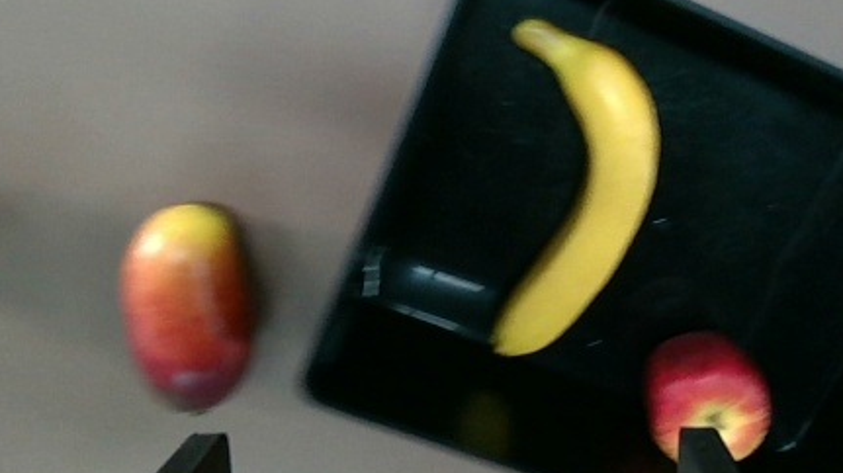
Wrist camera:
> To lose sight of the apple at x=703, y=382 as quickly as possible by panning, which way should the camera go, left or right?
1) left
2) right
1
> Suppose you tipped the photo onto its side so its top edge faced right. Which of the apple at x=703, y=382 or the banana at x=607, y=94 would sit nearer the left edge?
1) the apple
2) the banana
1
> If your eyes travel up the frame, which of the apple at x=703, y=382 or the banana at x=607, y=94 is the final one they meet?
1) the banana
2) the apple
1
